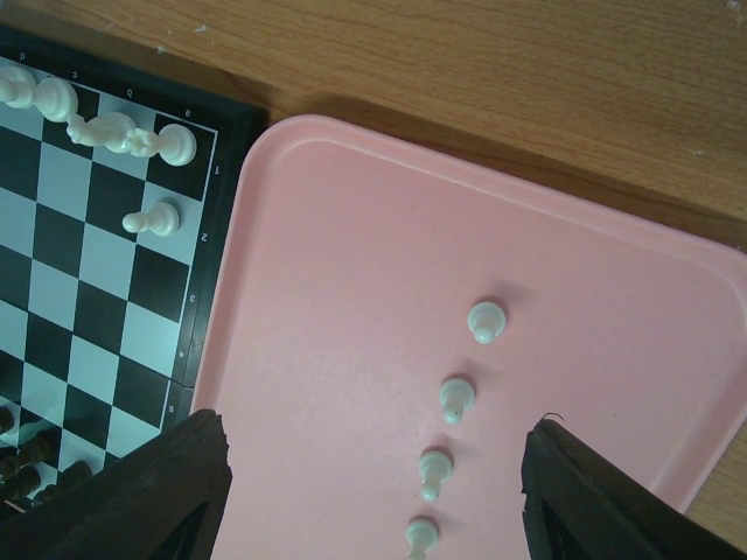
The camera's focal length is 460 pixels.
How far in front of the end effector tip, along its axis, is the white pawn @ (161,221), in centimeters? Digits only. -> 12.6
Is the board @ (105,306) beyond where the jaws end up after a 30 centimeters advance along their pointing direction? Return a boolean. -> false
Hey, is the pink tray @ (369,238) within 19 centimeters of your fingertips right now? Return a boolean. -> true
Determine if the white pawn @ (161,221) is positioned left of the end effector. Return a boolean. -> true
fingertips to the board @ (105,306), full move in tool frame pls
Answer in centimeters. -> left: 14.4, down: 4.3, forward: 13.3
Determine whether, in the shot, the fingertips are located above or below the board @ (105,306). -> below
